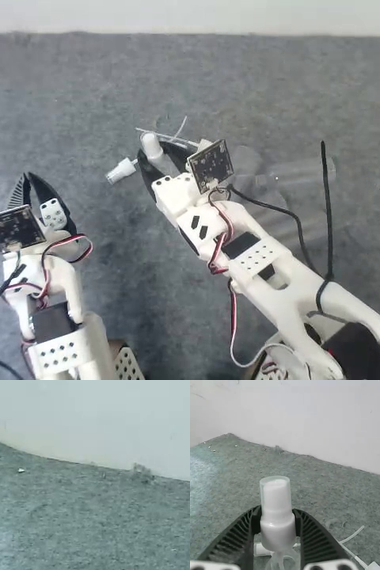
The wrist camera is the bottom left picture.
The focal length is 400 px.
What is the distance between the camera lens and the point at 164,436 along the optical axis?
1.732 ft

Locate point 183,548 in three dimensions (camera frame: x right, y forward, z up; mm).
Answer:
(93, 418, -77)

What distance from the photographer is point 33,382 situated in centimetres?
56.5

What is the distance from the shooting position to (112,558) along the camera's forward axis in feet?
1.358

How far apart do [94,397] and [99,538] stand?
195 mm

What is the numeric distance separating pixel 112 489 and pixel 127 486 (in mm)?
20

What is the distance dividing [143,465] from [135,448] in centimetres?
2.7

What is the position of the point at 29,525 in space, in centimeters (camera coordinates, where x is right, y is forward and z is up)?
(-7.3, 46.6, -5.6)

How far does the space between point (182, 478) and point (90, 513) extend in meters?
0.147

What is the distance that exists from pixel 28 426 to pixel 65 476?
0.110m

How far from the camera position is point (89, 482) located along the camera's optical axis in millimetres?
532

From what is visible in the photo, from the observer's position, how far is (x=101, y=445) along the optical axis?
0.576m

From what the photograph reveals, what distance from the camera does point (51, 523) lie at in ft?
1.536

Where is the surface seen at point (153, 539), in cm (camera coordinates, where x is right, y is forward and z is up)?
(6.3, 43.4, -7.0)

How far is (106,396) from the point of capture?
0.532 meters

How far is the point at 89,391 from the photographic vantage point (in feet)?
1.765

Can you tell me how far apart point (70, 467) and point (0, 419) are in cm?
13.4

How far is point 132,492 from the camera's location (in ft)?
1.674
